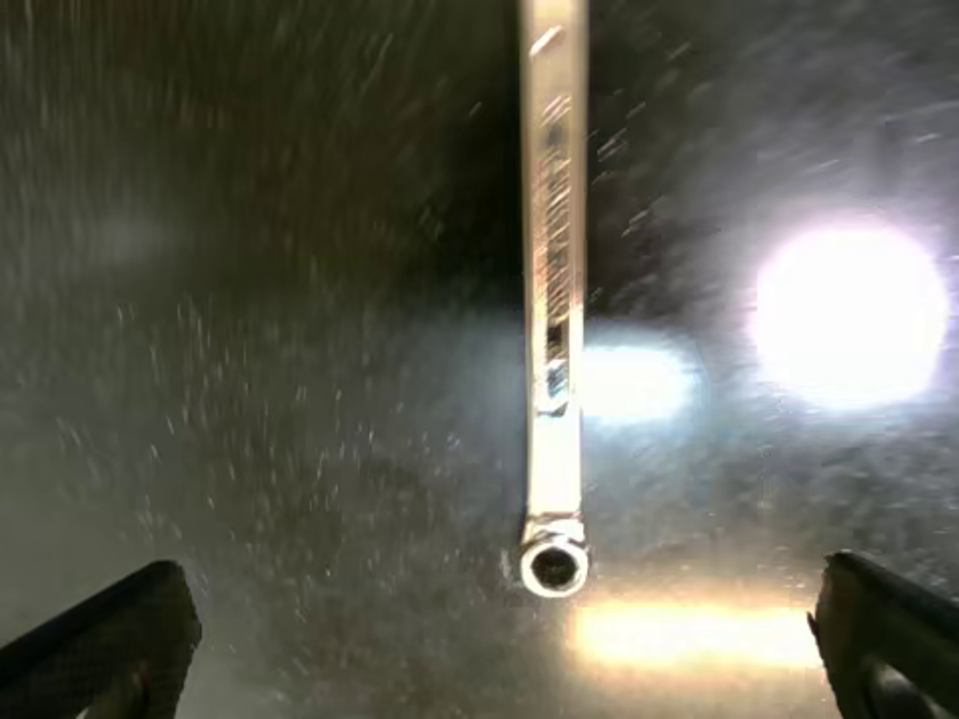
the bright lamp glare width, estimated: 4.4 centimetres
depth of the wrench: 15.2 centimetres
